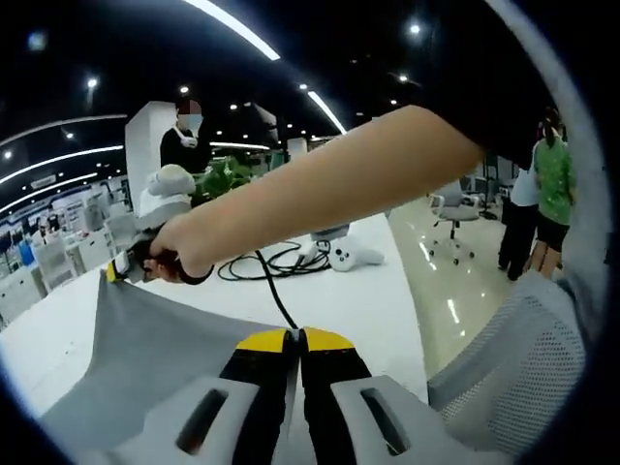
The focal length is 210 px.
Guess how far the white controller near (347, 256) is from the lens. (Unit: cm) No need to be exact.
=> 47 cm.
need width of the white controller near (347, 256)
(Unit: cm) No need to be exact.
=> 6 cm.
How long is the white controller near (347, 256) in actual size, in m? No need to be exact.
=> 0.10 m.
